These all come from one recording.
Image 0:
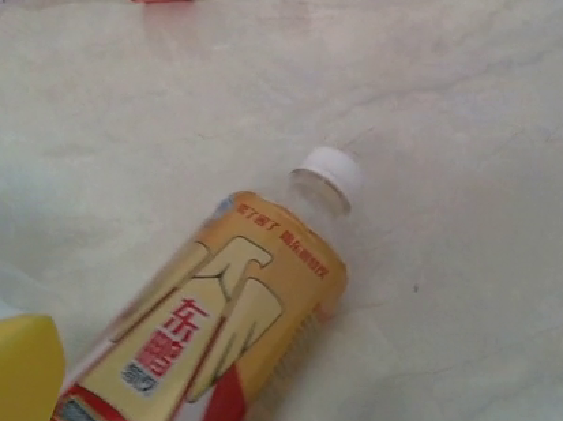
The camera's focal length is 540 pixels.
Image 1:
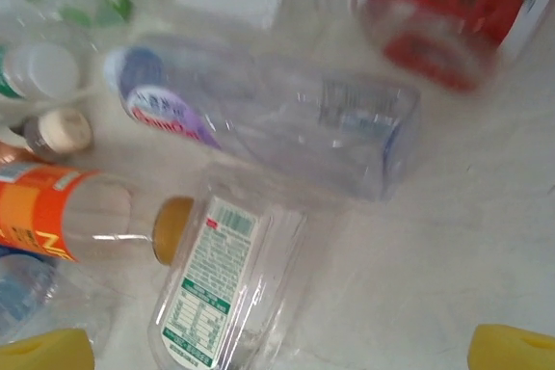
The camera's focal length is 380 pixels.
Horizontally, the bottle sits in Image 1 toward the left.
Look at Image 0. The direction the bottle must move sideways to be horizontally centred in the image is right.
